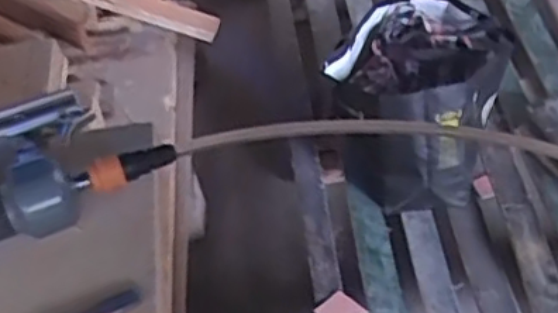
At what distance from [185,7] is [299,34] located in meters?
0.28

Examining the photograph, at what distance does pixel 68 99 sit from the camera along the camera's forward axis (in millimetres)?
681

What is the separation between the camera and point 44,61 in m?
1.26

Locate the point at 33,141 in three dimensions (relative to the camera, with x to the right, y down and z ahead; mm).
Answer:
(-189, -10, 661)

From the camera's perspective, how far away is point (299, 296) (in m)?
1.27

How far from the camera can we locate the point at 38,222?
598 millimetres

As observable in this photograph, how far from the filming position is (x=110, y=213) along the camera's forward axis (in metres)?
0.62

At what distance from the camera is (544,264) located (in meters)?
1.12

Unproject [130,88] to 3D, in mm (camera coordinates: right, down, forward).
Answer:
(-249, -115, 1433)

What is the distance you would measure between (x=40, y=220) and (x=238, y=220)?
0.72m

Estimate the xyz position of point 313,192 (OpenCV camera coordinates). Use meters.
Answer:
(0.057, 0.058, 1.278)

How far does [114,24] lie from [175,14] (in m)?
0.10

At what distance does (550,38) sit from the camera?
146.0cm

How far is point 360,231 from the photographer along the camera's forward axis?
121.8cm

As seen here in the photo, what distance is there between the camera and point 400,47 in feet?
4.09

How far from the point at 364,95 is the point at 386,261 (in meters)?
0.25
